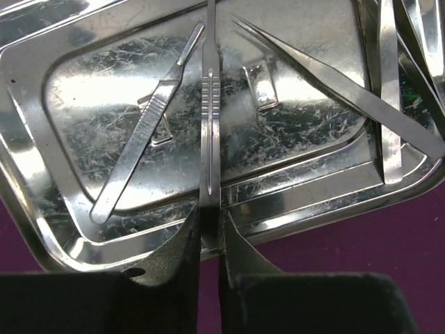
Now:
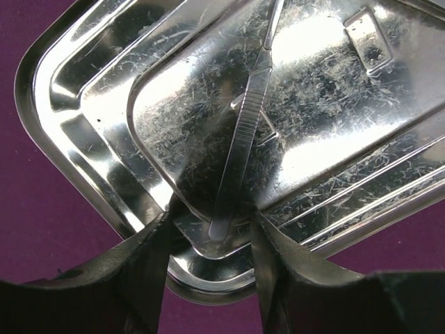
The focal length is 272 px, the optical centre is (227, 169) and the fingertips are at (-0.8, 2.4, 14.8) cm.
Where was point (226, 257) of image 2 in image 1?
[105, 244]
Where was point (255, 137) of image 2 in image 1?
[152, 137]
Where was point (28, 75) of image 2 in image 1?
out of view
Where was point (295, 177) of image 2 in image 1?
[182, 182]
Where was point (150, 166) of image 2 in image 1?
[52, 138]
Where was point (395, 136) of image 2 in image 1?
[272, 169]
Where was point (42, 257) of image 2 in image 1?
out of view
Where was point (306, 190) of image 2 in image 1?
[189, 198]
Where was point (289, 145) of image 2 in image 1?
[181, 152]
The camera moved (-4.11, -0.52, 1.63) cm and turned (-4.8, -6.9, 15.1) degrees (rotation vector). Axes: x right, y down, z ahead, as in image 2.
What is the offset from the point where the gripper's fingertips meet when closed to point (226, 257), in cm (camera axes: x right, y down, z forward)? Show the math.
Match in image 1: (105, 244)
Lens distortion: small
Without the rotation = (105, 244) rotated by (4.8, 6.9, -15.1) degrees = (163, 241)
Parallax in x = 163 − 226 = -63 px
Pixels from centre = 163 − 227 = -64 px
Depth = (focal length × move right − pixels from centre × move ahead) ÷ parallax = (272 × (-4.11) − (-64) × 1.63) ÷ (-63) = (-1117.92 − (-104.32)) ÷ (-63) = -1013.6 ÷ (-63) = 16.1 cm
Right of the camera = (x − centre x) × depth ÷ focal length = (226 − 227) × 16.1 ÷ 272 = -0.1 cm
Down from the camera = (y − centre y) × depth ÷ focal length = (257 − 169) × 16.1 ÷ 272 = 5.2 cm
Offset = (right, down, depth) − fingertips = (-0.1, 5.2, 16.1) − (-0.8, 2.4, 14.8) = (0.7, 2.8, 1.3) cm
Between the fingers? no
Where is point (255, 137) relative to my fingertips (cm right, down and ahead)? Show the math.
Match in image 1: (152, 137)
Lens distortion: small
Without the rotation = (152, 137) rotated by (4.8, 6.9, -15.1) degrees = (177, 131)
Parallax in x = 177 − 255 = -78 px
Pixels from centre = 177 − 227 = -50 px
Depth = (focal length × move right − pixels from centre × move ahead) ÷ parallax = (272 × (-4.11) − (-50) × 1.63) ÷ (-78) = (-1117.92 − (-81.5)) ÷ (-78) = -1036.42 ÷ (-78) = 13.3 cm
Right of the camera = (x − centre x) × depth ÷ focal length = (255 − 227) × 13.3 ÷ 272 = 1.4 cm
Down from the camera = (y − centre y) × depth ÷ focal length = (137 − 169) × 13.3 ÷ 272 = -1.6 cm
Offset = (right, down, depth) − fingertips = (1.4, -1.6, 13.3) − (-0.8, 2.4, 14.8) = (2.2, -4.0, -1.5) cm
Between the fingers? no
